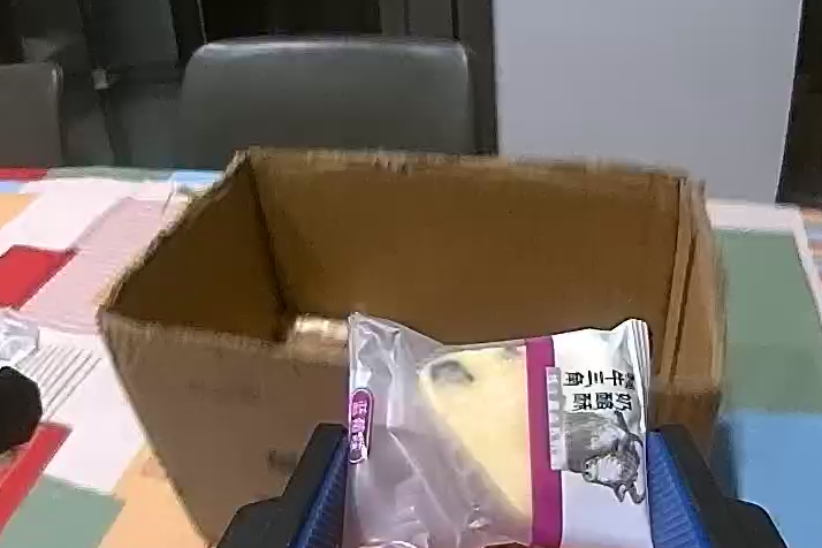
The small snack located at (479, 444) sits 11.2 centimetres from the camera.
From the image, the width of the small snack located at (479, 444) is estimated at 3.4 centimetres.
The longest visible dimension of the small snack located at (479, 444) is 4.9 centimetres.
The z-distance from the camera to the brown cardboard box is 36.7 centimetres.
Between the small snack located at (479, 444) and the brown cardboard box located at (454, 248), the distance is 25.8 centimetres.
